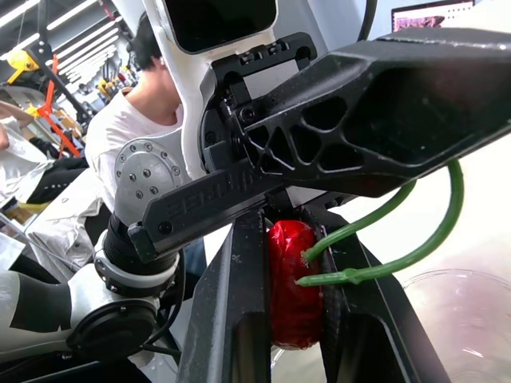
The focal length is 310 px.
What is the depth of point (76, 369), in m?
0.28
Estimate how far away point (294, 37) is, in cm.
11.6
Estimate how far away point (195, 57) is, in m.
0.11
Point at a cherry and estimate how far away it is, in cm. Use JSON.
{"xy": [293, 282], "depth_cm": 6.8}
